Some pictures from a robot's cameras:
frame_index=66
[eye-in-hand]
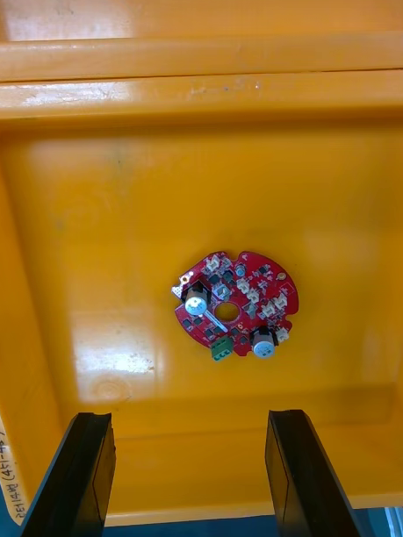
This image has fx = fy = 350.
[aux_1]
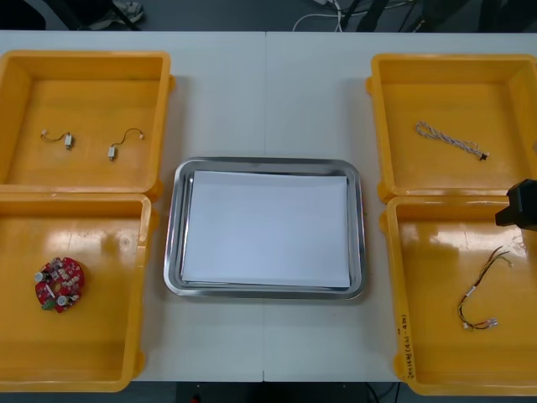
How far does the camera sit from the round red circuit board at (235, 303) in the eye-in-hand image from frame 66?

approximately 25.6 cm

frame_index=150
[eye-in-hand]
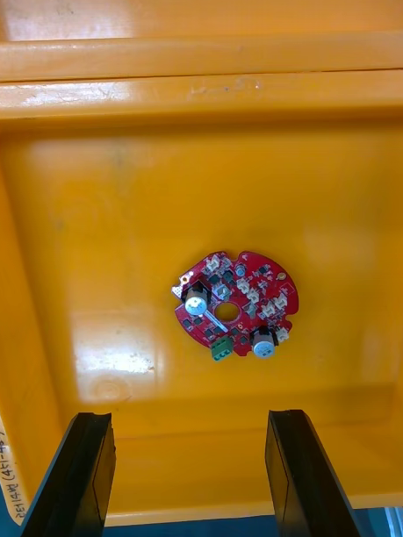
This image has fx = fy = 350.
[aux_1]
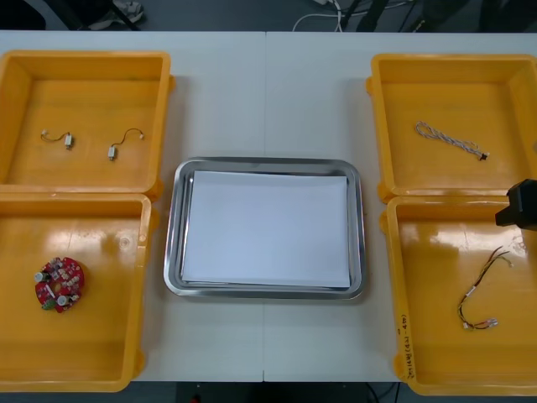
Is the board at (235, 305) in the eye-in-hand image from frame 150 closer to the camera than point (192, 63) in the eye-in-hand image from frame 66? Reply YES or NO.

NO

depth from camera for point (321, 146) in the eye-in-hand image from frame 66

approximately 22.6 cm

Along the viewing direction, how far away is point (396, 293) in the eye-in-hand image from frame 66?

approximately 27.4 cm

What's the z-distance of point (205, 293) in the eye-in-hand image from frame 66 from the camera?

approximately 24.8 cm

